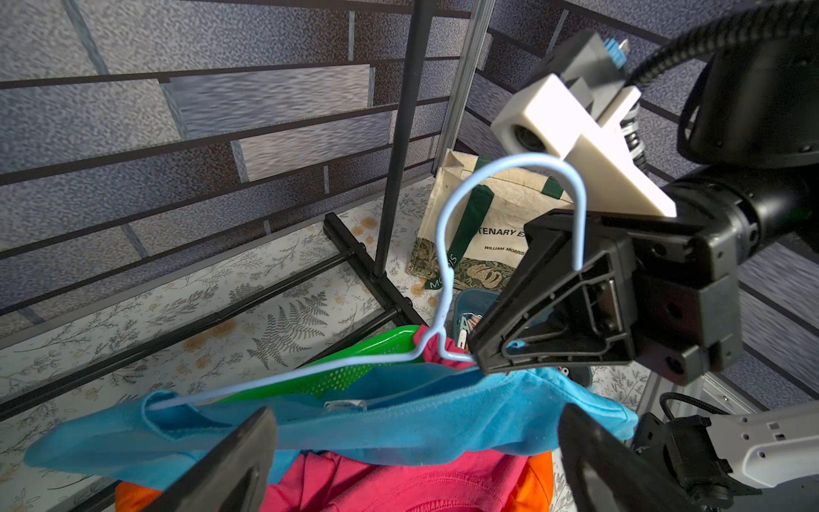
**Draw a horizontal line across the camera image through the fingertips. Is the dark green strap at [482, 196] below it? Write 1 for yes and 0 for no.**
0.

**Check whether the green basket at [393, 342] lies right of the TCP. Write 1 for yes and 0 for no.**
0

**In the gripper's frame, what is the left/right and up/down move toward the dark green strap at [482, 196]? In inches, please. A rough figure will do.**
You'd move 5 inches right and 2 inches down.

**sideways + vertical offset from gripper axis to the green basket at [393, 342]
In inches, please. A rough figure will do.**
Move 1 inch left and 8 inches down.

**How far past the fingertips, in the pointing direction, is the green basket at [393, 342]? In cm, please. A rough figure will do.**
26 centimeters in the pointing direction.

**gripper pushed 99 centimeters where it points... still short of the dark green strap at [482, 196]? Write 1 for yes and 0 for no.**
0

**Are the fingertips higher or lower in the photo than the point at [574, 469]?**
The fingertips are higher in the photo.

